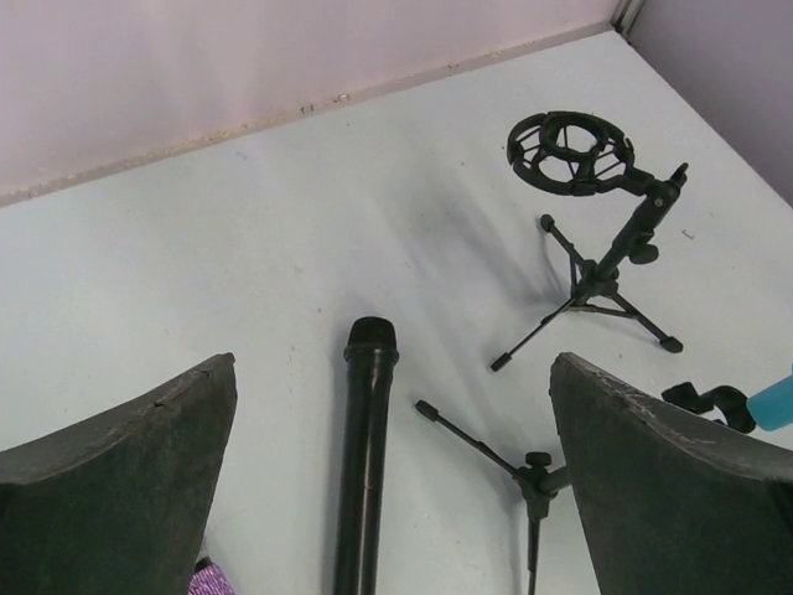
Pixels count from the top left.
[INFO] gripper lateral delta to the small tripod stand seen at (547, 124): Right by 11.7 cm
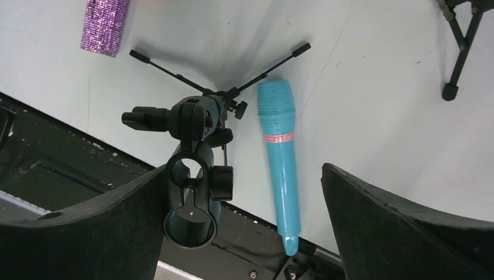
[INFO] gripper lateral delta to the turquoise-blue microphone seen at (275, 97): Right by 2.9 cm
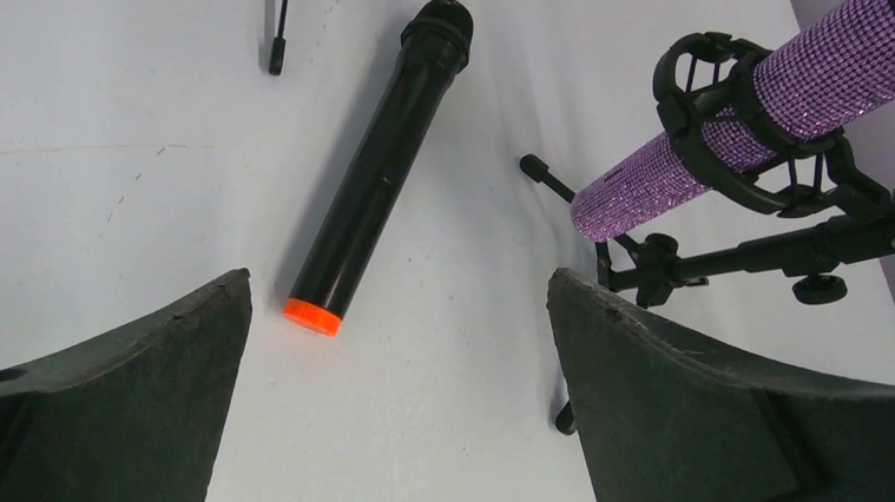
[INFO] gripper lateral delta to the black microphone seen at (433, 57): Right by 2.1 cm
